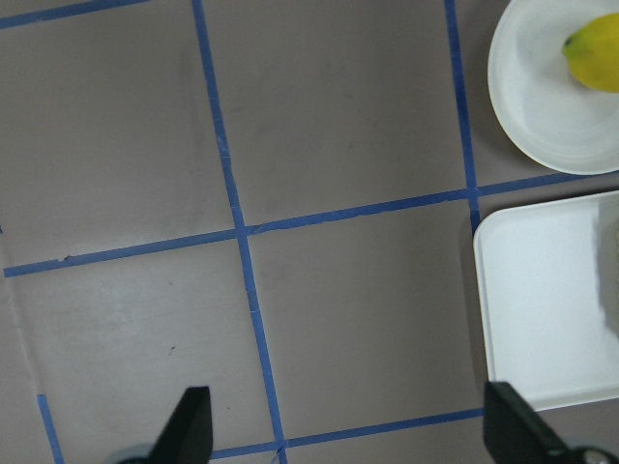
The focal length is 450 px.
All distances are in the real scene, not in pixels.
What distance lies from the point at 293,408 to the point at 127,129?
338 millimetres

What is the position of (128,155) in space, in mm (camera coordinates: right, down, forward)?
(-183, -77, 448)

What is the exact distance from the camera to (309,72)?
0.438m

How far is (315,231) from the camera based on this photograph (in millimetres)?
460

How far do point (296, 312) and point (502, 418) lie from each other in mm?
349

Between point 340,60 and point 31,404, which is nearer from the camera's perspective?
point 340,60

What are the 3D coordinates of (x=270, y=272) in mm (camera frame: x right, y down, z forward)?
(-43, 42, 466)

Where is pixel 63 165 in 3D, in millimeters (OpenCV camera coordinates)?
(-248, -66, 449)

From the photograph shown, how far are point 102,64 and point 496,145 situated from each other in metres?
0.395

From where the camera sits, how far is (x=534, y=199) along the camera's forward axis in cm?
45.6

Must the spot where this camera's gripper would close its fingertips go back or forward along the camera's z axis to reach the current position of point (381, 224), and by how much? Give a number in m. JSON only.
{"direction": "forward", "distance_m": 0.299}

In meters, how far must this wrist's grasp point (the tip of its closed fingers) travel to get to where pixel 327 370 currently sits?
0.334

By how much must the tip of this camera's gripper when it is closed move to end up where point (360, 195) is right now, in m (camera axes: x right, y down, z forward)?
(0.037, -0.094, 0.294)

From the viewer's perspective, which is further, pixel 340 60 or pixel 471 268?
pixel 471 268

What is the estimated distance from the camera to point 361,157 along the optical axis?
44.9cm

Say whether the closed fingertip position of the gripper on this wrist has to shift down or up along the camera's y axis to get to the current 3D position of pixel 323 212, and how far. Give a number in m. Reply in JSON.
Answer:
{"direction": "up", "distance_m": 0.078}

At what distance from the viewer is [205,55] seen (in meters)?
0.435

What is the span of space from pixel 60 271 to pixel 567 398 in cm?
55.4

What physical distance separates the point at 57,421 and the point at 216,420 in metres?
0.174

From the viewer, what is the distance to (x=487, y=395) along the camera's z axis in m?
0.142

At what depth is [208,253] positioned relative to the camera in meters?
0.463

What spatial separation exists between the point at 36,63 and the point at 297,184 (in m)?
0.279

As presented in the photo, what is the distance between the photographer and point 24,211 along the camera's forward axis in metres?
0.455

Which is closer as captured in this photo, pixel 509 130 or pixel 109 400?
pixel 509 130

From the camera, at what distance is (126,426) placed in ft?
1.607
